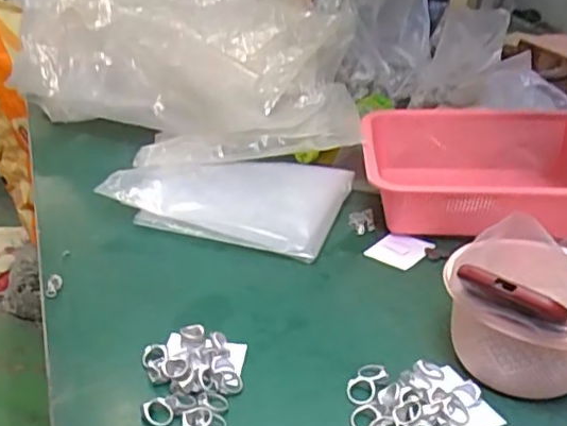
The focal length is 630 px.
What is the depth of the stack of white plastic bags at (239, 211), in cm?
77.8
